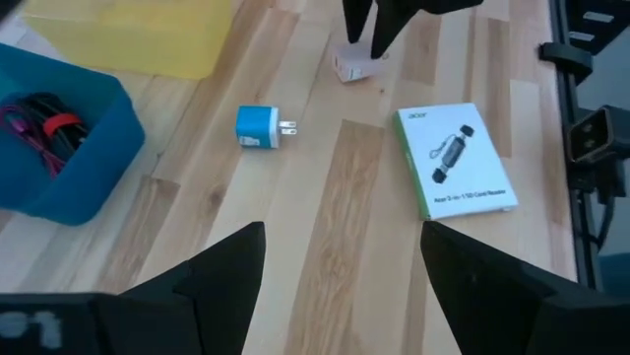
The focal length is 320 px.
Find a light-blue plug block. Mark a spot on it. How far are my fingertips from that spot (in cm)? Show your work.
Where the fingertips would meet: at (346, 236), depth ≈ 11.0 cm
Light-blue plug block: at (258, 128), depth ≈ 29.5 cm
Ahead = object depth - fingertip depth = 29.5 - 11.0 = 18.5 cm
Right of the fingertips ≈ -6.4 cm
Down from the fingertips ≈ -6.7 cm
Distance = √(ahead² + right² + down²) = √(18.5² + (-6.4)² + (-6.7)²) = 20.7 cm
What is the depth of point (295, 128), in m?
0.33
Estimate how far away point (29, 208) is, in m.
0.22
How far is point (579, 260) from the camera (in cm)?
28.7
